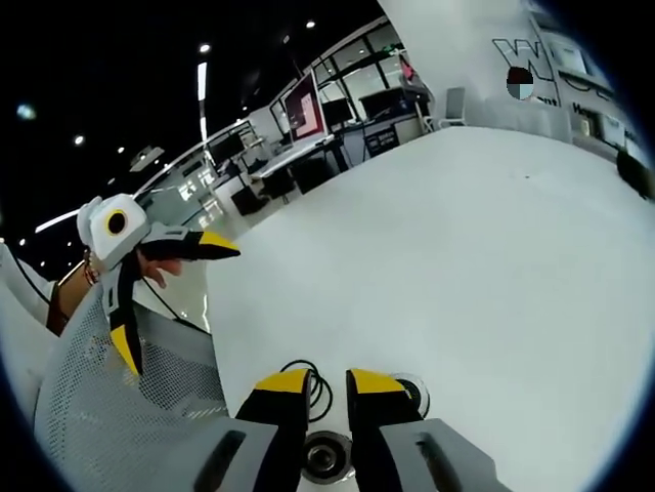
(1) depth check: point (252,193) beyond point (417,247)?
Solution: Yes
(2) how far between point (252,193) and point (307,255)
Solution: 3262 millimeters
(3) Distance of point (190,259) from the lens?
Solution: I'd estimate 211 millimeters.
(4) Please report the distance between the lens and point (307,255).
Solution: I'd say 326 millimeters.
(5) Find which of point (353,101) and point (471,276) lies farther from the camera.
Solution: It would be point (353,101).
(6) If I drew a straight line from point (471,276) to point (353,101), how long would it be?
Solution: 3724 millimeters or so.
